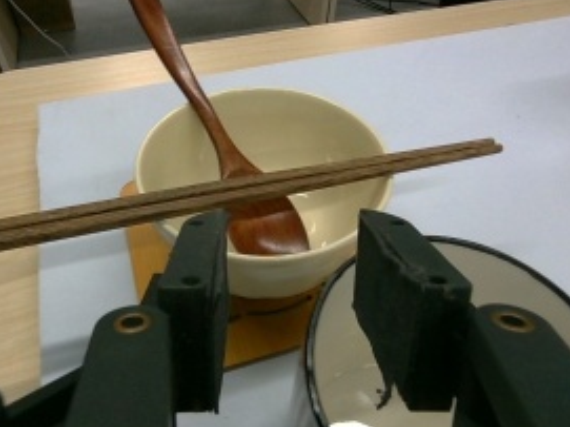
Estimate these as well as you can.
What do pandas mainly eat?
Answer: Giant pandas mainly eat bamboo.
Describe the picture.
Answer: A black gripper is in front of a table holding a cream bowl with a wooden spoon inside and chopsticks across its top, next to a dark-rimmed white container.
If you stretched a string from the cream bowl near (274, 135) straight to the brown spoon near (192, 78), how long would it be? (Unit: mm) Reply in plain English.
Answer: The distance is about 58 millimetres.
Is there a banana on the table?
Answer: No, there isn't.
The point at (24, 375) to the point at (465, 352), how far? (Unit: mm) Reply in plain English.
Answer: approx 235 millimetres
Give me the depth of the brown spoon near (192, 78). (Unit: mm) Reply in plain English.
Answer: It's roughly 242 millimetres from the lens.
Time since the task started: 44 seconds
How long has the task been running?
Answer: The task has been running for 44 seconds.
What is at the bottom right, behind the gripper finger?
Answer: It is a round white container with a dark rim.
